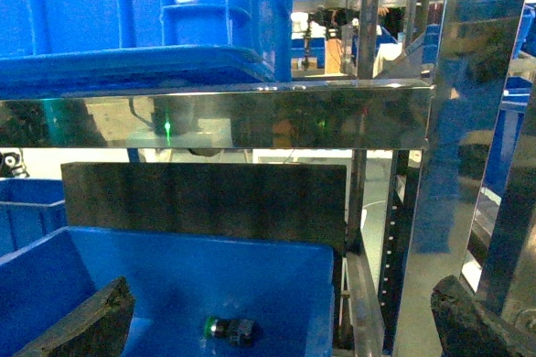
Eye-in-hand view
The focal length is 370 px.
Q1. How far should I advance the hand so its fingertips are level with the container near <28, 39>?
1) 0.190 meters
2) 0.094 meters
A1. 1

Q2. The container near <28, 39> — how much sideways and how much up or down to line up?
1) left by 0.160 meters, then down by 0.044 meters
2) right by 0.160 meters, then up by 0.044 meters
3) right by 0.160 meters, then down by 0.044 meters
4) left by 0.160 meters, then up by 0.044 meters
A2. 4

